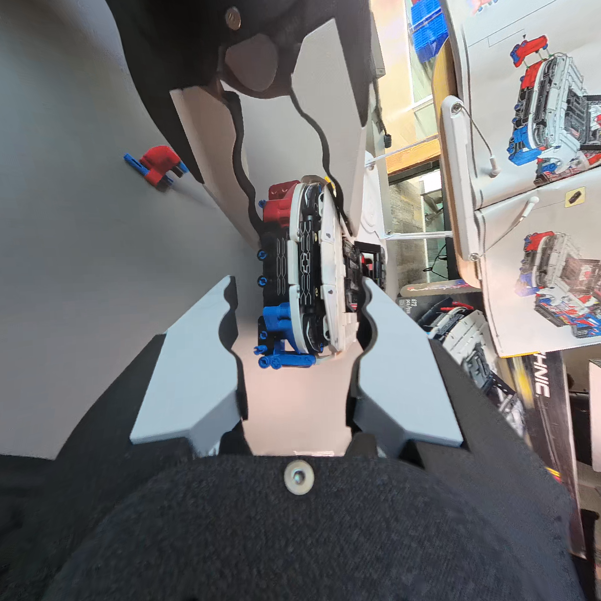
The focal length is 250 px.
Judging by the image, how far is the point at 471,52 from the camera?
0.266 meters

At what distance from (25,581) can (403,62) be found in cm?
460.4

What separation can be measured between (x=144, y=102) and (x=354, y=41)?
96 mm

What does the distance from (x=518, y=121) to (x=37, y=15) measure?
43.5cm

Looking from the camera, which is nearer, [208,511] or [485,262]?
[208,511]

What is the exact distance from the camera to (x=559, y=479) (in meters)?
0.368

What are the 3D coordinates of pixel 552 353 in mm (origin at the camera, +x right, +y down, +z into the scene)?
(396, 84, 398)

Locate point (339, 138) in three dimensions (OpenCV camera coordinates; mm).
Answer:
(19, -81, 125)

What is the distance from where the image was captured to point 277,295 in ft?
0.464

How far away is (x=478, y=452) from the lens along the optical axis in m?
0.058

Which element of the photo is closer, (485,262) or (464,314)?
(485,262)

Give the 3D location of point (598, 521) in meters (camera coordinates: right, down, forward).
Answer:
(3.633, 2.692, 3.069)

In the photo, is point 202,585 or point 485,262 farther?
point 485,262

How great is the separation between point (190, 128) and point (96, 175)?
0.292ft

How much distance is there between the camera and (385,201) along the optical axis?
559 mm

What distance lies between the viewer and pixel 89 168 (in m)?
0.160

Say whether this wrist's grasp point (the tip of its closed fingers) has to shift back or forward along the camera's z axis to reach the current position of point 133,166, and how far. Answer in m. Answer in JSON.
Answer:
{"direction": "forward", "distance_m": 0.023}

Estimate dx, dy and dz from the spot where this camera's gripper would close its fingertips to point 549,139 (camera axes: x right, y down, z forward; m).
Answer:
(0.289, -0.173, 0.141)

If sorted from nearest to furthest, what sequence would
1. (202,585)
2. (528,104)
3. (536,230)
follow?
(202,585) → (528,104) → (536,230)

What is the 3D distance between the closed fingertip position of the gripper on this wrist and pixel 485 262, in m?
0.361

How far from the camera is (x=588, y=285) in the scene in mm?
367

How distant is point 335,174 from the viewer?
0.136 metres

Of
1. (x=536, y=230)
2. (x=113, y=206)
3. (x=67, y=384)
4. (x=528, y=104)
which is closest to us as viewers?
(x=67, y=384)

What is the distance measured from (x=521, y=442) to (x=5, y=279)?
0.726ft

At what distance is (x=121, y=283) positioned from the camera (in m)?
0.170

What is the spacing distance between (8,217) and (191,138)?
4.21 inches

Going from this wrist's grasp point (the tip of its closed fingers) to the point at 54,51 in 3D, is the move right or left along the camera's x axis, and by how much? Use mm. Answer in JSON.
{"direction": "left", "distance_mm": 146}
